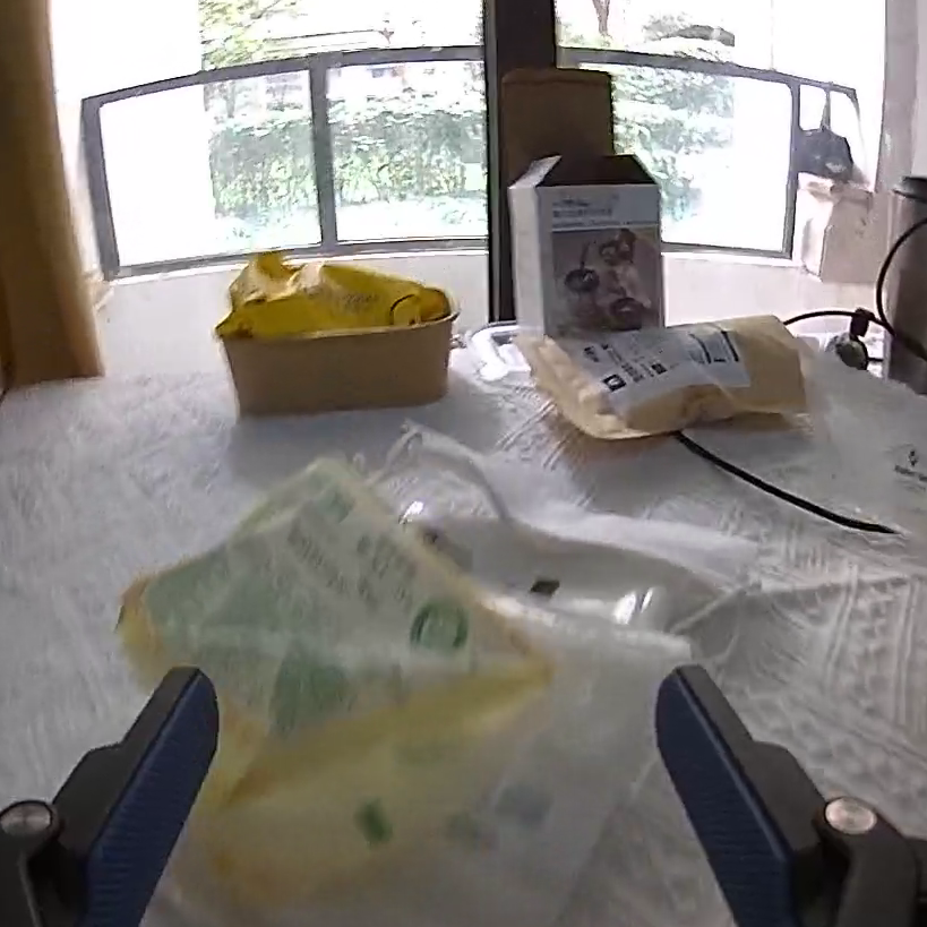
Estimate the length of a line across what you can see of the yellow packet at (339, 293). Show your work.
Real span ≈ 15.0 cm
Edge pixels: (230, 296), (443, 291)
Span in the image = √((443 − 230)² + (296 − 291)²) = 213 px
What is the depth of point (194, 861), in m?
0.177
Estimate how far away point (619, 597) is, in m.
0.271
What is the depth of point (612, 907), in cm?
16.0
